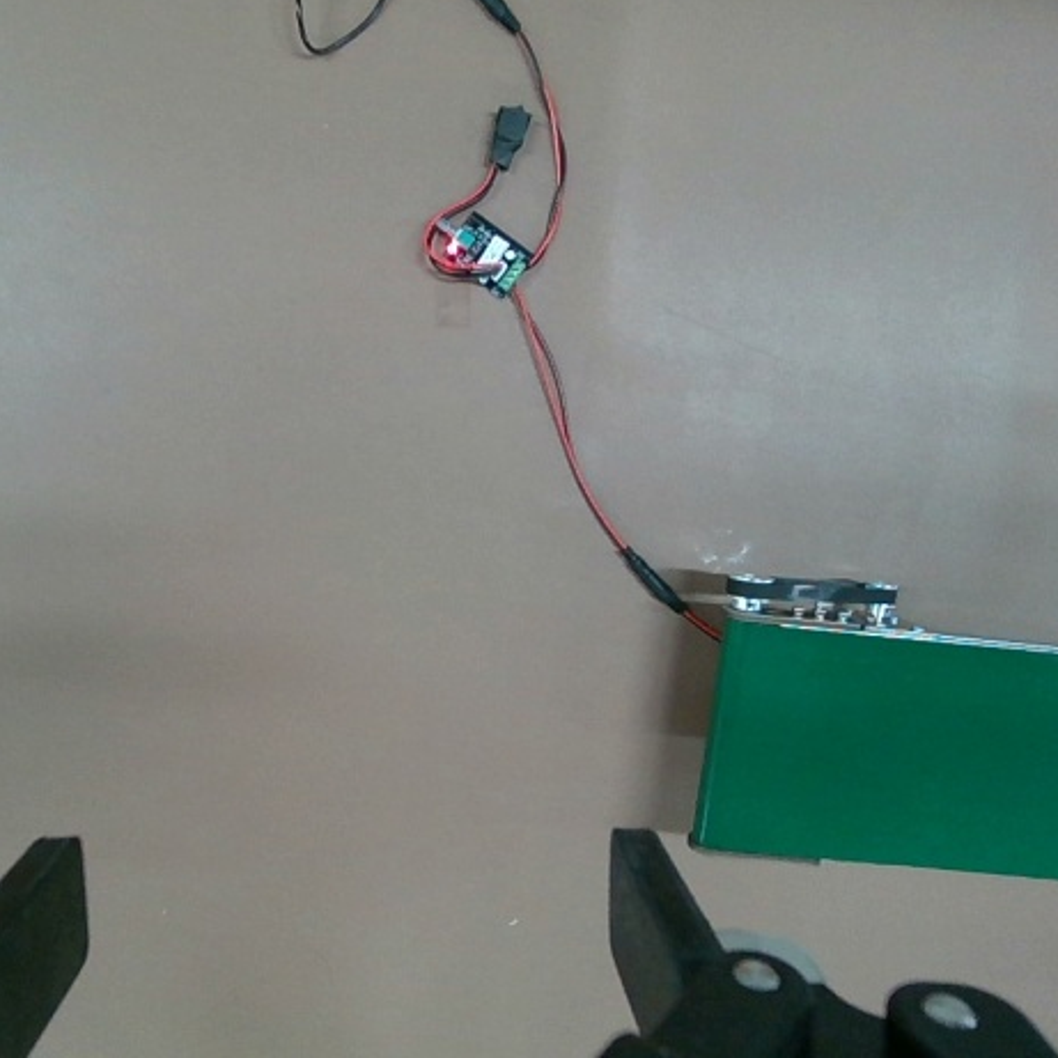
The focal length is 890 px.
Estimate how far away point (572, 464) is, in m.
0.602
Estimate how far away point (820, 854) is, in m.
0.563
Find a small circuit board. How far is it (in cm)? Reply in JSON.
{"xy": [480, 244], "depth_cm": 57.4}
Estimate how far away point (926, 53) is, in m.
0.575
